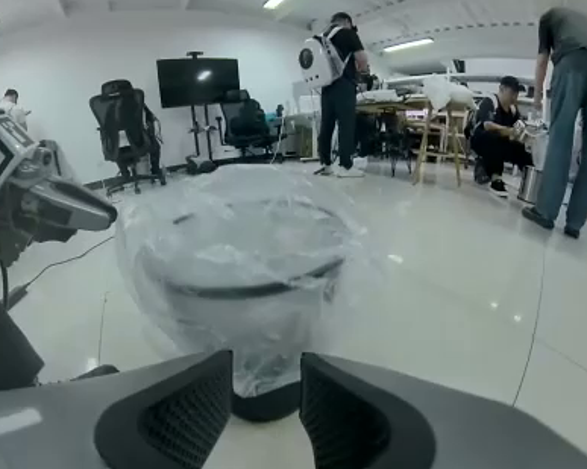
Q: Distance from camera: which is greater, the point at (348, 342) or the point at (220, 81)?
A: the point at (220, 81)
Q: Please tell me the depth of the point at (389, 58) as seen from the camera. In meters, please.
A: 4.88 m
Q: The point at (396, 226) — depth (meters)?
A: 0.99 m
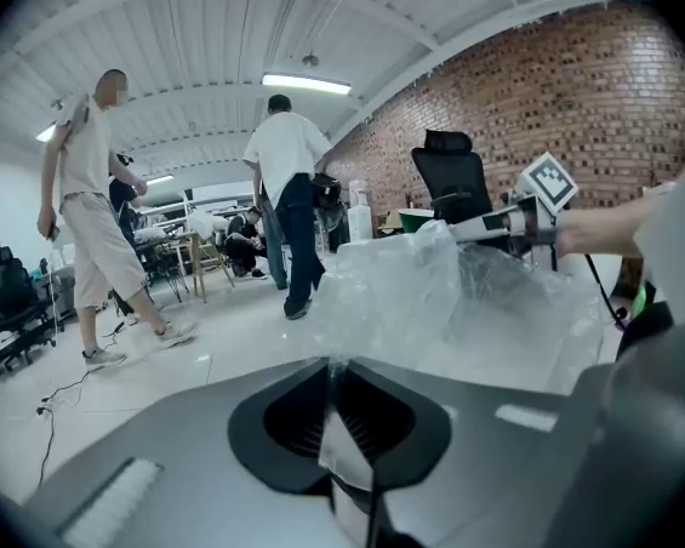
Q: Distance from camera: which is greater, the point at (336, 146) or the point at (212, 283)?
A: the point at (336, 146)
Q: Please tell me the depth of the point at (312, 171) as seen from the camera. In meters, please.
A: 1.05 m
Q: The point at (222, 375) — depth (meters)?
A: 0.65 m
